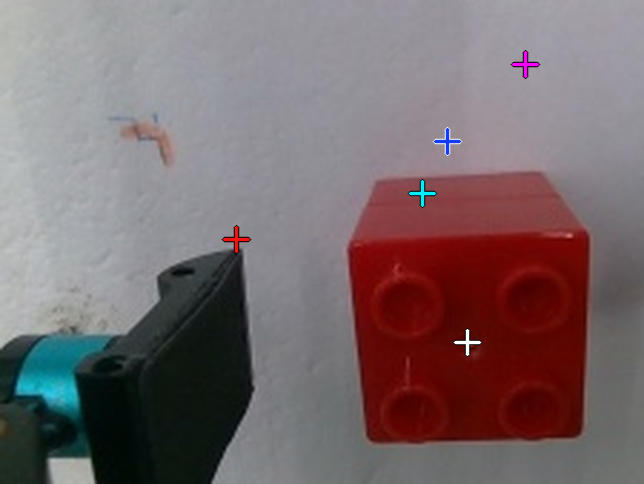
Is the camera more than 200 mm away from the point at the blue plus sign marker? No.
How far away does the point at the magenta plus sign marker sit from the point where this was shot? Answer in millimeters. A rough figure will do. Around 109 mm.
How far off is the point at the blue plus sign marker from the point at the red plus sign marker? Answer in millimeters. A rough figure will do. Around 47 mm.
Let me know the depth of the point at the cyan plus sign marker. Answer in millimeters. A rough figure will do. Around 106 mm.
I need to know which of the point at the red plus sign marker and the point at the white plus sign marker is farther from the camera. The point at the red plus sign marker.
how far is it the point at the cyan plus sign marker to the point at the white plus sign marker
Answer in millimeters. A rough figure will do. Around 33 mm.
